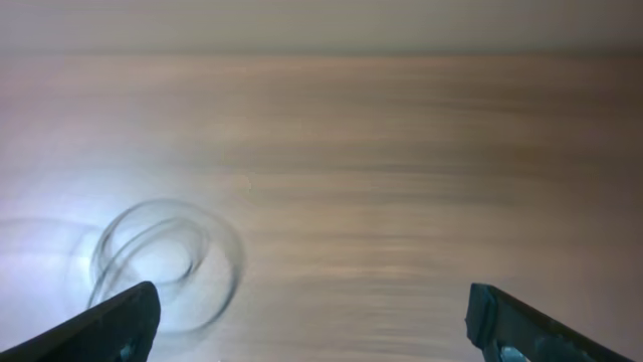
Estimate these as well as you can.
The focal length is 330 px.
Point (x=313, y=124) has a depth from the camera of 21 in.
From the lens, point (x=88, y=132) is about 21 in away.
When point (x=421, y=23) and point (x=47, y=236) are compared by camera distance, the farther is point (x=421, y=23).
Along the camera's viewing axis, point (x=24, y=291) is 16 in out.
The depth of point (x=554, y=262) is 16 in.
